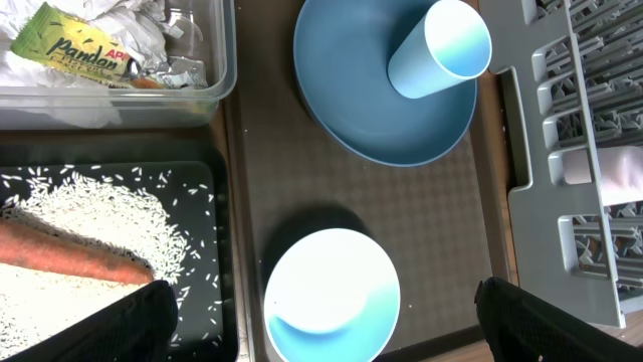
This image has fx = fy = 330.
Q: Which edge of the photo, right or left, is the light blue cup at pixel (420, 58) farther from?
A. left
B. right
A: A
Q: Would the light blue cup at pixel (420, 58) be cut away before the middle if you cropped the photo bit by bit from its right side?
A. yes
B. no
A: A
